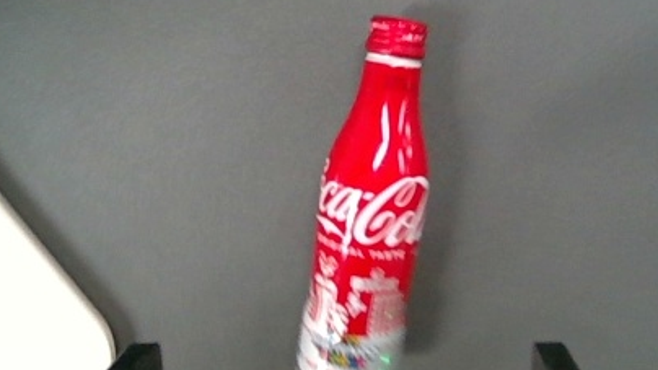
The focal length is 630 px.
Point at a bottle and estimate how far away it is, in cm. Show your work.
Pixel: (373, 222)
Endpoints: (318, 203), (424, 221)
Size in the image = sqrt((424 - 318)^2 + (221 - 203)^2) = 108 px
Real size ≈ 4.8 cm
Distance = focal length * real size / size in the image = 630 * 4.8 / 108 = 28.0 cm
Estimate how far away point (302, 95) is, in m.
0.33
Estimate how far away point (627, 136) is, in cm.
31.5
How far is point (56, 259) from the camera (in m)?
0.35
